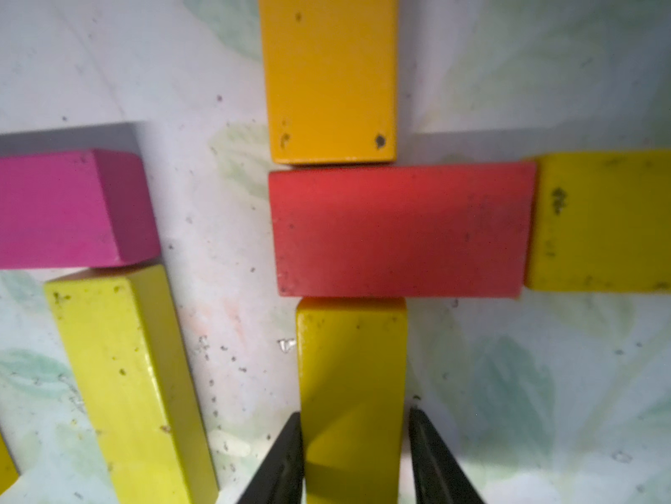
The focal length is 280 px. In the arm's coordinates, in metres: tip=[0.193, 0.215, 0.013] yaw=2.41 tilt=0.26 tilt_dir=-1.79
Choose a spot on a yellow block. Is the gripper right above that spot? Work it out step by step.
Yellow block: at (350, 371)
Spot straight below the gripper: (361, 420)
Gap right in the image ≈ -0.002 m
Gap up in the image ≈ 0.026 m
Image right, in the arm's axes = (cos(yaw), sin(yaw)) = (cos(2.41), sin(2.41)) = (-0.744, 0.668)
Image up, in the arm's axes = (-sin(yaw), cos(yaw)) = (-0.668, -0.744)
Move = gap right × image right + gap up × image up = -0.002 × (-0.744, 0.668) + 0.026 × (-0.668, -0.744) = (-0.016, -0.021) m
New position = tip + move = (0.193, 0.215) + (-0.016, -0.021) = (0.177, 0.194) m
Distance to move = √((-0.016)² + (-0.021)²) = 0.026 m
Lined up (within 0.02 m)? 0.026 ≥ 0.02, so no
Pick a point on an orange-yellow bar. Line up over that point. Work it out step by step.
Orange-yellow bar: at (330, 79)
Spot straight below the gripper: (361, 420)
Gap right in the image ≈ -0.007 m
Gap up in the image ≈ 0.092 m
Image right, in the arm's axes = (cos(yaw), sin(yaw)) = (cos(2.41), sin(2.41)) = (-0.744, 0.668)
Image up, in the arm's axes = (-sin(yaw), cos(yaw)) = (-0.668, -0.744)
Move = gap right × image right + gap up × image up = -0.007 × (-0.744, 0.668) + 0.092 × (-0.668, -0.744) = (-0.056, -0.073) m
New position = tip + move = (0.193, 0.215) + (-0.056, -0.073) = (0.137, 0.142) m
Distance to move = √((-0.056)² + (-0.073)²) = 0.092 m
Lined up before moving (within 0.02 m)? 0.092 ≥ 0.02, so no
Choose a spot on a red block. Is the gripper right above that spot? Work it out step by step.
Red block: at (400, 229)
Spot straight below the gripper: (361, 420)
Gap right in the image ≈ 0.009 m
Gap up in the image ≈ 0.062 m
Image right, in the arm's axes = (cos(yaw), sin(yaw)) = (cos(2.41), sin(2.41)) = (-0.744, 0.668)
Image up, in the arm's axes = (-sin(yaw), cos(yaw)) = (-0.668, -0.744)
Move = gap right × image right + gap up × image up = 0.009 × (-0.744, 0.668) + 0.062 × (-0.668, -0.744) = (-0.048, -0.040) m
New position = tip + move = (0.193, 0.215) + (-0.048, -0.040) = (0.145, 0.175) m
Distance to move = √((-0.048)² + (-0.040)²) = 0.062 m
Lined up (within 0.02 m)? 0.062 ≥ 0.02, so no
